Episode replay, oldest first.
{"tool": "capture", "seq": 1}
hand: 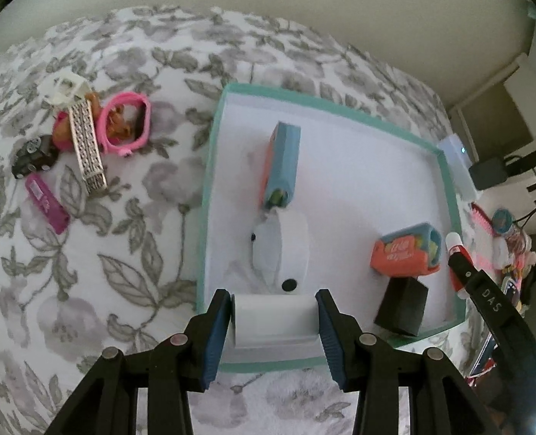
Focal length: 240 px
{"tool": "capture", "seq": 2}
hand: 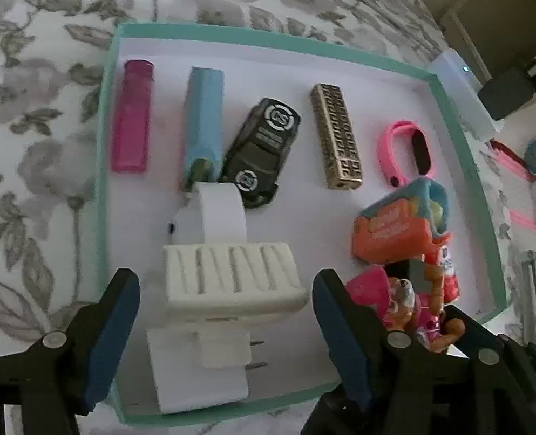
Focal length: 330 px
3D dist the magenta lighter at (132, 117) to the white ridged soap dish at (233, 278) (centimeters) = 12.2
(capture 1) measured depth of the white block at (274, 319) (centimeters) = 10.1
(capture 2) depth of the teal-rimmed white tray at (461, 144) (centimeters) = 26.8
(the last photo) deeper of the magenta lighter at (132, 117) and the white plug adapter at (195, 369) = magenta lighter
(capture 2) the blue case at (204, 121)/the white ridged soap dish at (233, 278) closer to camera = white ridged soap dish
